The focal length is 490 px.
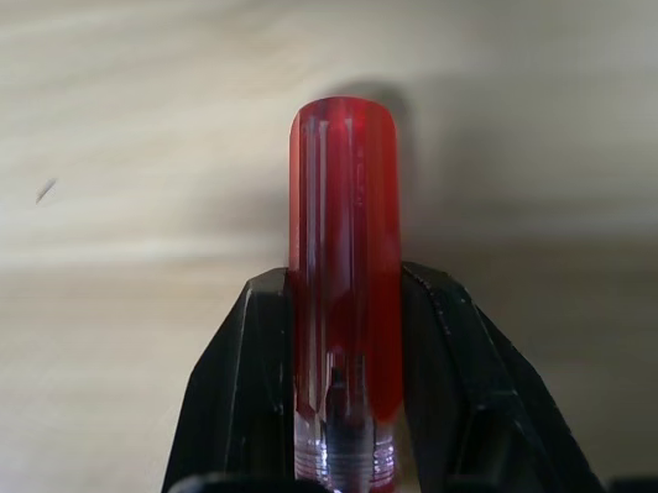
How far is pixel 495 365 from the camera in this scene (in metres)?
0.069

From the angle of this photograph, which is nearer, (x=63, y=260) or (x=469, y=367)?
(x=469, y=367)

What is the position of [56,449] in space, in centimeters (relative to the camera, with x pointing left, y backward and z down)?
(7.1, -12.2, 5.3)

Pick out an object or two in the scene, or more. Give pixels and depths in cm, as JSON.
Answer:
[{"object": "screwdriver", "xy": [343, 262], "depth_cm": 9.2}]

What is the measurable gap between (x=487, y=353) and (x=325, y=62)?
0.286ft

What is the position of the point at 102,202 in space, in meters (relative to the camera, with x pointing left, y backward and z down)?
(0.062, -0.130, -0.012)

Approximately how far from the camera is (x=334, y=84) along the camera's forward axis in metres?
0.124

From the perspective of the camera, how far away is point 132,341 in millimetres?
124

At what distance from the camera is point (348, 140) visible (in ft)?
0.307

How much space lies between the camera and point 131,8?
137 millimetres

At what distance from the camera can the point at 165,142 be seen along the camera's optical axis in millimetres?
129

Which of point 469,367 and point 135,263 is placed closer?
point 469,367

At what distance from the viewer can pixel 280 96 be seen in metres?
0.126

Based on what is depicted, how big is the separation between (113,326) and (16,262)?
35 mm

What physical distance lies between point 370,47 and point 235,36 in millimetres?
37

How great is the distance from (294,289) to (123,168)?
0.222ft

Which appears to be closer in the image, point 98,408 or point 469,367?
point 469,367

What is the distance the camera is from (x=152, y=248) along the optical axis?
12.6 centimetres
